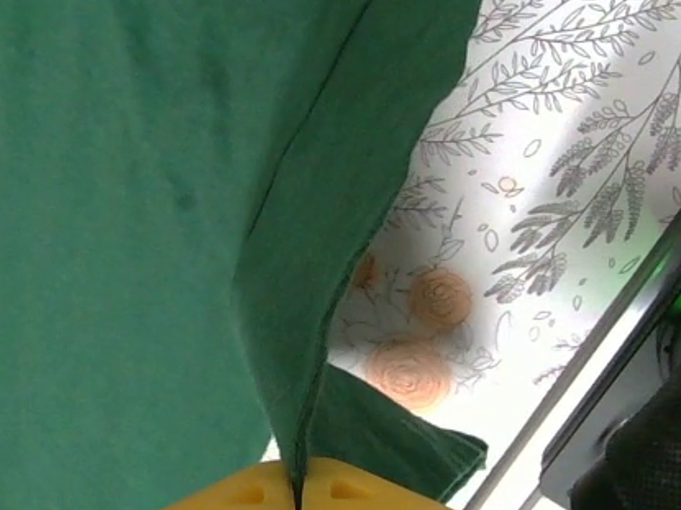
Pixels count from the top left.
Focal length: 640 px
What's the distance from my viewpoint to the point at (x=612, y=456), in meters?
0.154 meters

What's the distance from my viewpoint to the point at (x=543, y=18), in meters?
0.233 meters

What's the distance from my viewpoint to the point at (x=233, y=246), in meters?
0.289 meters

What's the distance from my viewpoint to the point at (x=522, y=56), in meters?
0.239 meters

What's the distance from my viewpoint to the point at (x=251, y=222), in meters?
0.278 meters

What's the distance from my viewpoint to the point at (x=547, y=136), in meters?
0.244 meters

